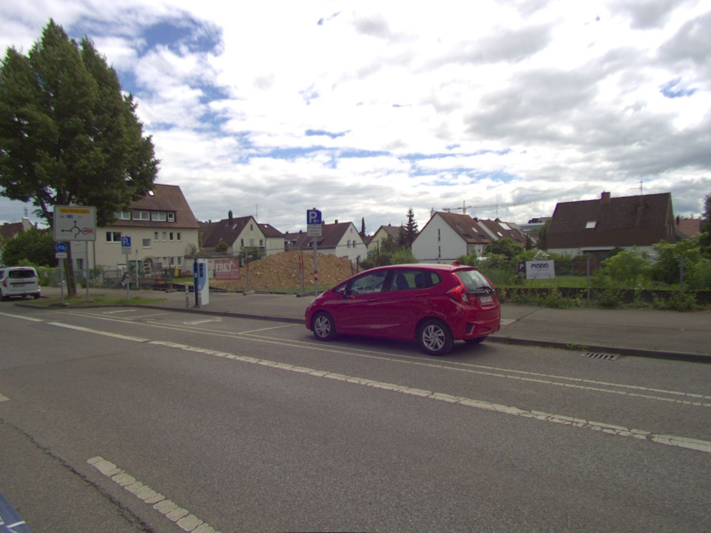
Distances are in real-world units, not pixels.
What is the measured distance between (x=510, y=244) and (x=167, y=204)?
4952 centimetres

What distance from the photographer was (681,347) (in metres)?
7.16

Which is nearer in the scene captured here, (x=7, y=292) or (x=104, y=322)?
(x=104, y=322)

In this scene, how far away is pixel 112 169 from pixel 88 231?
294 centimetres

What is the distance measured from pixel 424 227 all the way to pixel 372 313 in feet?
222

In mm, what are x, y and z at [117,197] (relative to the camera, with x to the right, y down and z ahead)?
(-11128, -3127, 20093)

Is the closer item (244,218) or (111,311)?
(111,311)

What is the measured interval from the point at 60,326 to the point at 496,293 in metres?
11.2

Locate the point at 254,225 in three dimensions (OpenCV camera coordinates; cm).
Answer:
(-1596, -623, 6926)

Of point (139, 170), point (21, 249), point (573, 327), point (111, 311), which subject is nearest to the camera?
point (573, 327)

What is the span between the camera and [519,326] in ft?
30.9

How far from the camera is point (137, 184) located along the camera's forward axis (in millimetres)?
23167

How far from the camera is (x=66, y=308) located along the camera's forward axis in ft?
58.2

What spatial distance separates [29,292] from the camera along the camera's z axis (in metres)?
23.6

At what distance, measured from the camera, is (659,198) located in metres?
48.6

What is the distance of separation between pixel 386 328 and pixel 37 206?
2033 centimetres

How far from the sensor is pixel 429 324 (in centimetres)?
745

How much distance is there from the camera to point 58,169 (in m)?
18.1

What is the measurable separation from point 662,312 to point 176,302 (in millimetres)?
16281

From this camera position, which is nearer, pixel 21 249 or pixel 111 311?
pixel 111 311

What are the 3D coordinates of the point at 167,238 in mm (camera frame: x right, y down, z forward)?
(-24404, -3505, 56346)

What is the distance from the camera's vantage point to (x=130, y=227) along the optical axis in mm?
52726

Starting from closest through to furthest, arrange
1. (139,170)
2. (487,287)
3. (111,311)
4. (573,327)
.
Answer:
(487,287)
(573,327)
(111,311)
(139,170)
